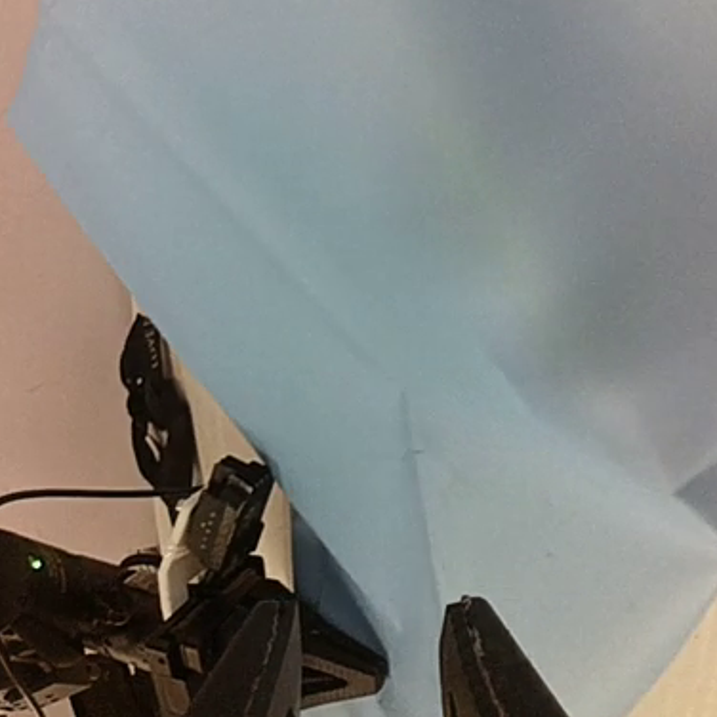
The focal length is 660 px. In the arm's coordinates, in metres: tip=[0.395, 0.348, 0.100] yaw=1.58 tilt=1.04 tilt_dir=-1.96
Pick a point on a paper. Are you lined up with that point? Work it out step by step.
Paper: at (496, 182)
Going straight down, the gripper lands at: (706, 473)
Error right in the picture ≈ -0.074 m
Error up in the picture ≈ 0.073 m
Picture right, in the arm's axes = (cos(yaw), sin(yaw)) = (cos(1.58), sin(1.58)) = (-0.009, 1.000)
Picture up, in the arm's axes = (-sin(yaw), cos(yaw)) = (-1.000, -0.009)
Move = error right × picture right + error up × picture up = -0.074 × (-0.009, 1.000) + 0.073 × (-1.000, -0.009) = (-0.072, -0.075) m
New position = tip + move = (0.395, 0.348) + (-0.072, -0.075) = (0.323, 0.273) m
Length of the move = √((-0.072)² + (-0.075)²) = 0.104 m
Lined up (within 0.02 m)? 0.104 ≥ 0.02, so no
